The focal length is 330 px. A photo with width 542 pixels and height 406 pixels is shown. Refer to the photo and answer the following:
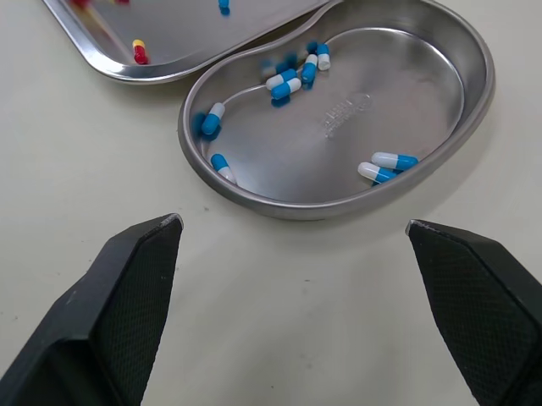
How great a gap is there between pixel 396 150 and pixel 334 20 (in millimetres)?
94

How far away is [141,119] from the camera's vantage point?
0.20 metres

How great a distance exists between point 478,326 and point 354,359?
71mm

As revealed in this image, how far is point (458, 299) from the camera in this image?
0.251ft

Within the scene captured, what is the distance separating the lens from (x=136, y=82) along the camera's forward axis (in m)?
0.18

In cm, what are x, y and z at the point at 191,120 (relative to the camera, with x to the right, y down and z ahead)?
(-4.1, -4.4, 17.0)

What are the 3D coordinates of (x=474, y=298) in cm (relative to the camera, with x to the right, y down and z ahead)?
(4.4, 2.0, 7.1)

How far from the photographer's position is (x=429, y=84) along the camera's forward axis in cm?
19.8

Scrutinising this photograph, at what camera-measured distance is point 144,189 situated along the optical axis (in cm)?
17.7

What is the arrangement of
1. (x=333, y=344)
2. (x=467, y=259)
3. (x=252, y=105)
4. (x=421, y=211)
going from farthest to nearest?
(x=252, y=105) > (x=421, y=211) > (x=333, y=344) > (x=467, y=259)

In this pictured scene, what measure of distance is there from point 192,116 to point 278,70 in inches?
2.53

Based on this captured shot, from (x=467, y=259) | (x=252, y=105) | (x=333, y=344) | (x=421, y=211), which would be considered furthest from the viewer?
(x=252, y=105)

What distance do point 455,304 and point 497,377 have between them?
17mm

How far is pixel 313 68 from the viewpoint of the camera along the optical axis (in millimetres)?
199

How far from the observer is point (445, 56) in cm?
20.4

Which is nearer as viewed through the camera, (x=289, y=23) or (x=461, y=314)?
(x=461, y=314)

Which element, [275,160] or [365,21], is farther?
[365,21]

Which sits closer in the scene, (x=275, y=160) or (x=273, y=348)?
(x=273, y=348)

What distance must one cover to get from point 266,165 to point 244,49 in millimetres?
70

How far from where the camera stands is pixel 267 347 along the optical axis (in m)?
0.14

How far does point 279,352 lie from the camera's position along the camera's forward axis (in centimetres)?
13.5

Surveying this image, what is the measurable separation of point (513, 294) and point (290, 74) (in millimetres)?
170

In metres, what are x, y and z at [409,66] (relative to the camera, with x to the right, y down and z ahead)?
(0.087, -0.088, 0.206)
